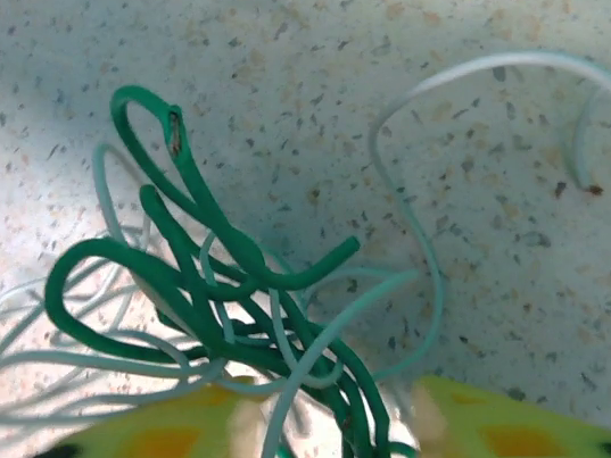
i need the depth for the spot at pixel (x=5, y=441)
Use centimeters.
Depth: 16.7 cm.
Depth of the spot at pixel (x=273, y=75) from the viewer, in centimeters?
Looks like 11.6 cm.
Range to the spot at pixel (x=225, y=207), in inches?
About 4.9 in.
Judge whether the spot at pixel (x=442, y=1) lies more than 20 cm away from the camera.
No.
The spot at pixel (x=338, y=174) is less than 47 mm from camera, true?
No.
